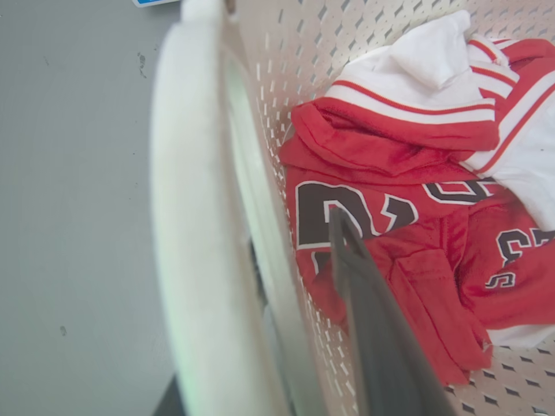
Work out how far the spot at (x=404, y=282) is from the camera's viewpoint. 165mm
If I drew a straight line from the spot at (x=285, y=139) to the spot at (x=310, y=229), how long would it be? 65mm
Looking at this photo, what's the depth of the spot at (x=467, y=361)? 157mm
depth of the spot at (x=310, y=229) 165mm
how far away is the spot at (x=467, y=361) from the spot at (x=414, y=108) 158mm
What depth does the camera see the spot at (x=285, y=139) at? 190mm
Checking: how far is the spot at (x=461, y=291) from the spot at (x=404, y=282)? 42mm
